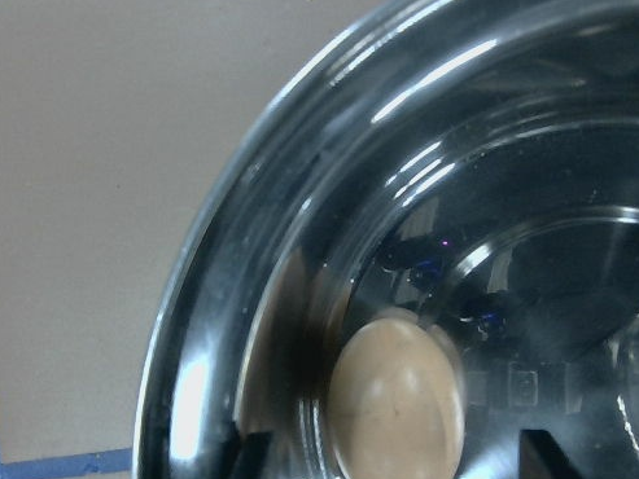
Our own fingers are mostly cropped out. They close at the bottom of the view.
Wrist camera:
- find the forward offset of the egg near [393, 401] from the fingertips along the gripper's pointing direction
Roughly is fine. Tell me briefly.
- That'd be 2 cm.
